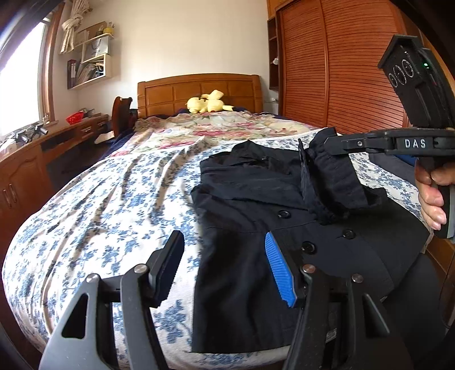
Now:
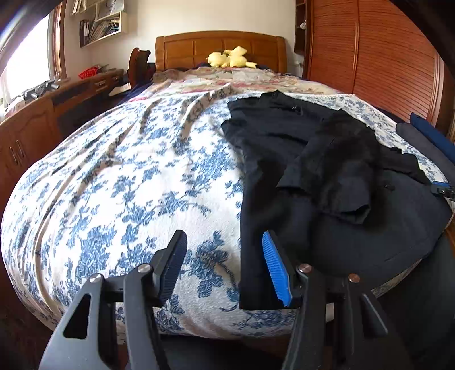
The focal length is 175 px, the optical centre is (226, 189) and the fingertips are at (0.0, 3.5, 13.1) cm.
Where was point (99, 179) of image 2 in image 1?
[89, 247]
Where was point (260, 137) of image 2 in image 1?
[223, 205]
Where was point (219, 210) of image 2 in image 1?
[182, 283]
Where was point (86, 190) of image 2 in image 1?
[80, 256]
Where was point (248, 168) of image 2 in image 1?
[204, 246]
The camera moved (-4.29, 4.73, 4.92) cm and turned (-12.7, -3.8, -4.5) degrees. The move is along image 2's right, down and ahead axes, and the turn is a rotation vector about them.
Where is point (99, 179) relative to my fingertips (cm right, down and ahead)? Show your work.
In image 1: (89, 247)
Lens distortion: too large to triangulate
Estimated depth: about 21.8 cm
Right of the camera: about -19.7 cm
Down from the camera: about -1.5 cm
From the fingertips = (right, down, depth) - fingertips = (-19.7, -1.5, 21.8) - (0.0, 3.5, 13.1) = (-19.7, -5.0, 8.7) cm
Between the fingers? no
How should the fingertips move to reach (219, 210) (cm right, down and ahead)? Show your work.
In image 1: (182, 283)
Lens distortion: too large to triangulate
Estimated depth: about 16.5 cm
Right of the camera = (x - centre x) * depth / focal length = (219 - 226) * 16.5 / 175 = -0.7 cm
Down from the camera = (y - centre y) * depth / focal length = (210 - 189) * 16.5 / 175 = 2.0 cm
From the fingertips = (right, down, depth) - fingertips = (-0.7, 2.0, 16.5) - (0.0, 3.5, 13.1) = (-0.7, -1.5, 3.4) cm
Between the fingers? no
